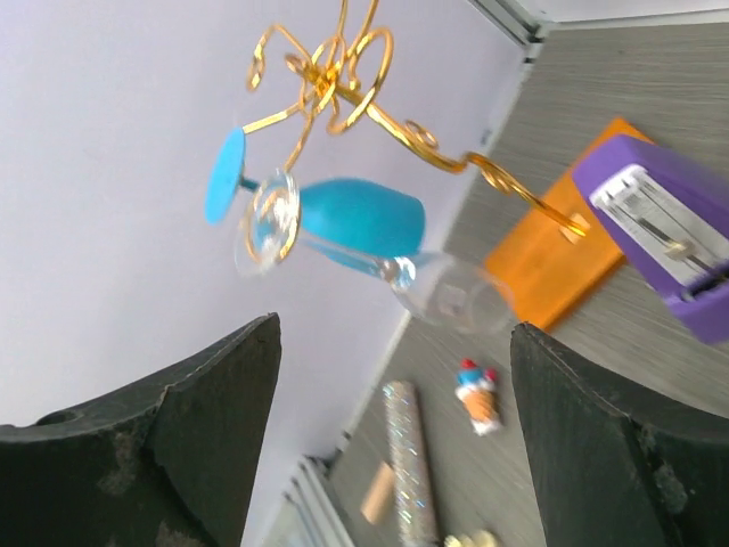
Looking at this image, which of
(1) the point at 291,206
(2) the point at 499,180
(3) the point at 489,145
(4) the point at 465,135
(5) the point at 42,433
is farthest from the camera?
(4) the point at 465,135

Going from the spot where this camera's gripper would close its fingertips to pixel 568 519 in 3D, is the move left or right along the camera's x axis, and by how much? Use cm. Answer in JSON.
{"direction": "right", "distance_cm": 3.3}

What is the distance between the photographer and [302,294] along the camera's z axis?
69.7 cm

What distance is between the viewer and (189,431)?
0.297 feet

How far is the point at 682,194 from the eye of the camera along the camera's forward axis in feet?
0.897

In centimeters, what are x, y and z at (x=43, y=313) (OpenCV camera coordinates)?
(-35.1, 4.5, 56.5)

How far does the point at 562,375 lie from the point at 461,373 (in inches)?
17.68

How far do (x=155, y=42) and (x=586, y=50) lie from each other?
1.580 feet

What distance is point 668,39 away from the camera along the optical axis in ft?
1.592

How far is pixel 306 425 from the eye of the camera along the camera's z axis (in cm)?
78.5

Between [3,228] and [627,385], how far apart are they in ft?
1.968

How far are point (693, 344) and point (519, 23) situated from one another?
49.9 centimetres

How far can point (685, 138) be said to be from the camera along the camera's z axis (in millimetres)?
440

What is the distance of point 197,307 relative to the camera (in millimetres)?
638

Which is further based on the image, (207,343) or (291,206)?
(207,343)

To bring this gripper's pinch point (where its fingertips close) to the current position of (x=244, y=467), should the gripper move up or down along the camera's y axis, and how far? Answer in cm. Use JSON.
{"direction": "down", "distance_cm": 2.9}

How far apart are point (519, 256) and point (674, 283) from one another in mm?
205

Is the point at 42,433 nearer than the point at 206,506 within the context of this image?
Yes

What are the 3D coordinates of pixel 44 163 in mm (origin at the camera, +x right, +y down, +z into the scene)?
(-319, -110, 515)

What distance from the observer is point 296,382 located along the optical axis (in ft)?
2.452

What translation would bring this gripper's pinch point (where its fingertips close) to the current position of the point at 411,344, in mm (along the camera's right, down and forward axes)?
(57, 80, 522)

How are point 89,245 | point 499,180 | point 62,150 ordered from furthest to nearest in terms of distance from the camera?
point 89,245 > point 62,150 > point 499,180

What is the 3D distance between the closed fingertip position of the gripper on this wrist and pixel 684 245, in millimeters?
254

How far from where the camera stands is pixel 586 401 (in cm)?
8.6

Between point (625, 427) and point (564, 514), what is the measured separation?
0.038 m

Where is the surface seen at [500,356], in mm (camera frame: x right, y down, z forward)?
(153, 93, 542)

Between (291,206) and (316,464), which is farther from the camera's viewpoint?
(316,464)
